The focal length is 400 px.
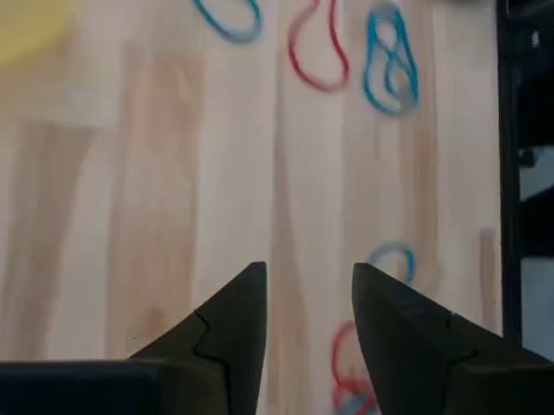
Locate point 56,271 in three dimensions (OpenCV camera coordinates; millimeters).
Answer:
(-105, 30, 187)

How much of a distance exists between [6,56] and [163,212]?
0.10 metres

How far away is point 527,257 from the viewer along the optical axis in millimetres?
309

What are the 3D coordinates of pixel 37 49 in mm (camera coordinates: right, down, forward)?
(-115, -76, 190)

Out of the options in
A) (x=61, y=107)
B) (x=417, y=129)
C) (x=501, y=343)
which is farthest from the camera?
(x=417, y=129)

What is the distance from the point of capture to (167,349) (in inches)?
2.41

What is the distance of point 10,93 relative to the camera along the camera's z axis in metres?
0.18

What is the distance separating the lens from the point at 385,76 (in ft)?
0.88

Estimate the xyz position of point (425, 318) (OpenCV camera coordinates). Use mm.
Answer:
(27, 20, 72)

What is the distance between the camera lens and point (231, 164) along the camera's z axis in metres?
0.22

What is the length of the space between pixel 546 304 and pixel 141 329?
0.31m

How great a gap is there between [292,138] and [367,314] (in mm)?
160

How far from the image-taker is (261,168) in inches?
9.05

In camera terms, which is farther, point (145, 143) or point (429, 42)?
point (429, 42)

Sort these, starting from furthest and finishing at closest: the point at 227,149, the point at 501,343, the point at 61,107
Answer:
1. the point at 227,149
2. the point at 61,107
3. the point at 501,343

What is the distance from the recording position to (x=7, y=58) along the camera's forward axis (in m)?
0.18

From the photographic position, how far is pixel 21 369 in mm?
35

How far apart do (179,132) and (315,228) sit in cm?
9.6

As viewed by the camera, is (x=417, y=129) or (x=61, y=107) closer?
(x=61, y=107)

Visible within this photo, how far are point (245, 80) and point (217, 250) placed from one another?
0.325 ft

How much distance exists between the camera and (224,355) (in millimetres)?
59

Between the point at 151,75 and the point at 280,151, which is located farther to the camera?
the point at 280,151

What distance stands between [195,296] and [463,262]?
192mm
